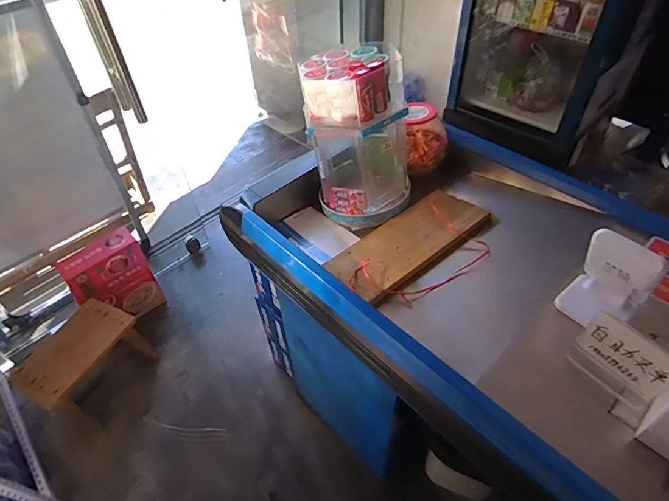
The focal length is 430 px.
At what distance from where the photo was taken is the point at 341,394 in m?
1.133

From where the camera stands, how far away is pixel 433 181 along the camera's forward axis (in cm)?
104.2

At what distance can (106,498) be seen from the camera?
1309 mm

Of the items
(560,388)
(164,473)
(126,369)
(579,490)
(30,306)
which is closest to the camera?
(579,490)

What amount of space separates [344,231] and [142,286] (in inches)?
44.03

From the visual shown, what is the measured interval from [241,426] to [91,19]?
4.389 feet

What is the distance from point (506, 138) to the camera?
6.235ft

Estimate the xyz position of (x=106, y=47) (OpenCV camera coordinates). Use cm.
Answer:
(-68.7, -61.2, 126.0)

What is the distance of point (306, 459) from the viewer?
53.08 inches

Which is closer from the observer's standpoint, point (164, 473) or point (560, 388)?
point (560, 388)

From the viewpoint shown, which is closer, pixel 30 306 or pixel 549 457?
pixel 549 457

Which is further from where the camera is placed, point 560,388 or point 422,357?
point 560,388

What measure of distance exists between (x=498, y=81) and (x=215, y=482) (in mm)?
1925

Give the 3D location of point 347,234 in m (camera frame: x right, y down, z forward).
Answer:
(0.028, -0.034, 0.947)

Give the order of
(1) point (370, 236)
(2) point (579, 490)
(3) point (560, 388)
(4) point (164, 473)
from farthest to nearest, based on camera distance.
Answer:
(4) point (164, 473) → (1) point (370, 236) → (3) point (560, 388) → (2) point (579, 490)

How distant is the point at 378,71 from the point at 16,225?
4.782 feet

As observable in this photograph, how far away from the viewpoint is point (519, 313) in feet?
2.653

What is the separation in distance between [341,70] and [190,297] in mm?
1352

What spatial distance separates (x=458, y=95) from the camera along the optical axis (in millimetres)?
2037

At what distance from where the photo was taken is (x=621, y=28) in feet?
5.070

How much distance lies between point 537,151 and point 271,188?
52.92 inches

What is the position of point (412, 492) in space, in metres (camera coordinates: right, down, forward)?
(0.225, 0.706, 1.273)

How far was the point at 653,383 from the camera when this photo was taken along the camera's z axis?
0.593m
